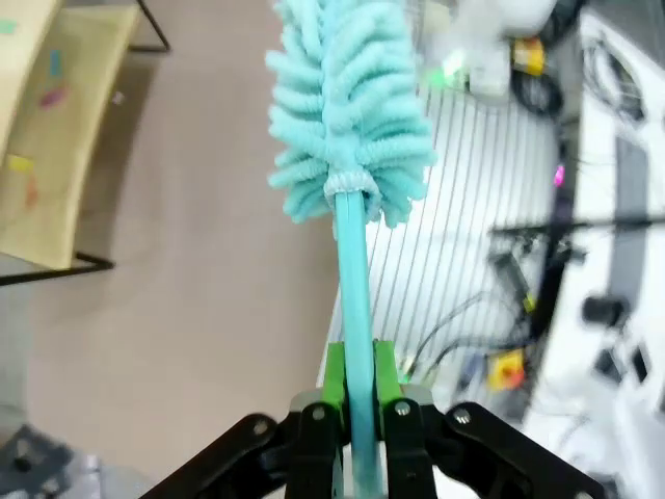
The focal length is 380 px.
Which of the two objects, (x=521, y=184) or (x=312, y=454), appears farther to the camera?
(x=521, y=184)

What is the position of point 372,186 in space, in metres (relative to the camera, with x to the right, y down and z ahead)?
(0.012, -0.023, 0.123)

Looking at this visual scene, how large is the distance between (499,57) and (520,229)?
1.320 ft

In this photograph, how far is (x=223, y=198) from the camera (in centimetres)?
60.8

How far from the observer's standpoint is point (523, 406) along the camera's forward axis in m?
0.78

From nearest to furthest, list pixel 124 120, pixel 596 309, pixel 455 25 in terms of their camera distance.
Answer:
pixel 124 120 < pixel 455 25 < pixel 596 309

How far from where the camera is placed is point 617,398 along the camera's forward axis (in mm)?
775

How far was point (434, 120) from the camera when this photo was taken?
80.4 cm

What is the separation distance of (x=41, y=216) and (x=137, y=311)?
0.24 meters

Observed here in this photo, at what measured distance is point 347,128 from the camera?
0.12 meters

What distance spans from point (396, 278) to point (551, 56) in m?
0.76

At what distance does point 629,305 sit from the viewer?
0.76m

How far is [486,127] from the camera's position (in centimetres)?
82.2

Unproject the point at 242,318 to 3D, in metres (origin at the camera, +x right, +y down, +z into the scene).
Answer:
(-0.159, 0.106, 0.620)

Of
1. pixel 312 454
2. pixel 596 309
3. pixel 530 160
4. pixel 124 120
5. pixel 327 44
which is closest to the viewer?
pixel 312 454

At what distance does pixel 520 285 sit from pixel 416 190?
0.78 meters

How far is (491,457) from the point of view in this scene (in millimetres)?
85

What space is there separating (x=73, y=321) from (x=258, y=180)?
437 mm

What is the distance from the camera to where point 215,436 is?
61.8 cm

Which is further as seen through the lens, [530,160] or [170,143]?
[530,160]

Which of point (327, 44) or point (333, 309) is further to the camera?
point (333, 309)

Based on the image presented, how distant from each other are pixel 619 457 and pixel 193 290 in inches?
49.24

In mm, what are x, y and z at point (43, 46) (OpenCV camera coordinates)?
(-466, -332, 396)
